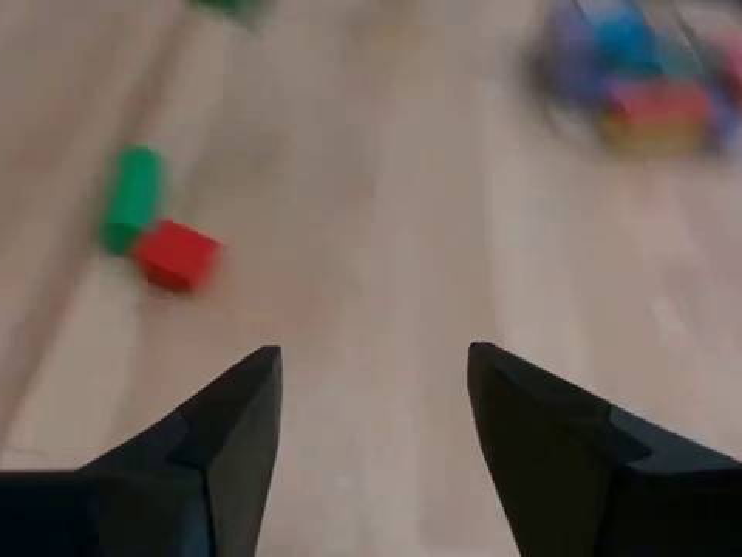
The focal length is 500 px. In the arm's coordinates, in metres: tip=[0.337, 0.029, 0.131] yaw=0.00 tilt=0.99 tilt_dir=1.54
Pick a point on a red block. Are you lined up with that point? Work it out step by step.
Red block: pixel (175, 252)
Spot straight below the gripper: (335, 505)
Offset right in the image ≈ -0.086 m
Offset up in the image ≈ 0.118 m
Image right, in the arm's axes = (cos(yaw), sin(yaw)) = (cos(0.00), sin(0.00)) = (1.000, 0.000)
Image up, in the arm's axes = (-sin(yaw), cos(yaw)) = (0.000, 1.000)
Move = offset right × image right + offset up × image up = -0.086 × (1.000, 0.000) + 0.118 × (0.000, 1.000) = (-0.086, 0.118) m
Goal = tip + move = (0.337, 0.029) + (-0.086, 0.118) = (0.251, 0.147) m
Distance to move = √((-0.086)² + 0.118²) = 0.146 m
Lined up (within 0.02 m)? 0.146 ≥ 0.02, so no
